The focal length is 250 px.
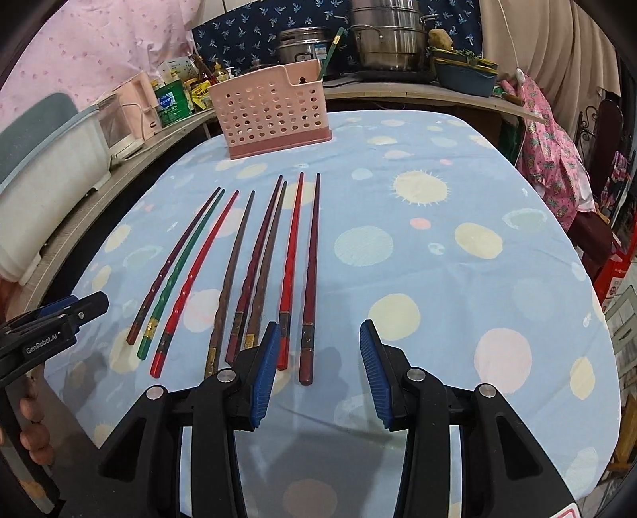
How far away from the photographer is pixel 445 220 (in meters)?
0.20

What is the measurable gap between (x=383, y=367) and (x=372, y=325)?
3.1 centimetres

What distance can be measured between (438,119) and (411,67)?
1.449 feet

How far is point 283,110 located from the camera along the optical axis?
32.8 cm

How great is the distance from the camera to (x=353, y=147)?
1.093ft

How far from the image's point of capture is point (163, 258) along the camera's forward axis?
24.0 cm

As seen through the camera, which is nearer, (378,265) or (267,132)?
(378,265)

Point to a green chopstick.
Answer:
(329, 54)

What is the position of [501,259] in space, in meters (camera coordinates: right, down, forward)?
(0.150, -0.006, 0.165)

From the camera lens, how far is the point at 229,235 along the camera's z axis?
0.792 feet

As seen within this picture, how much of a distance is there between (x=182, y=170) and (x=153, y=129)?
420 mm

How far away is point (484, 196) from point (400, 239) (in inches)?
5.02

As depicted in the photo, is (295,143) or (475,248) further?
(295,143)

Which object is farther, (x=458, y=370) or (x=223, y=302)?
(x=223, y=302)

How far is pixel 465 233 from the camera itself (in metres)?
0.19

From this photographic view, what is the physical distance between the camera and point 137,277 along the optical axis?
22.8 cm

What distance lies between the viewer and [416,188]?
0.24 meters

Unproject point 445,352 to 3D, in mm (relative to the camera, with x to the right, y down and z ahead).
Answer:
(77, 52, 131)
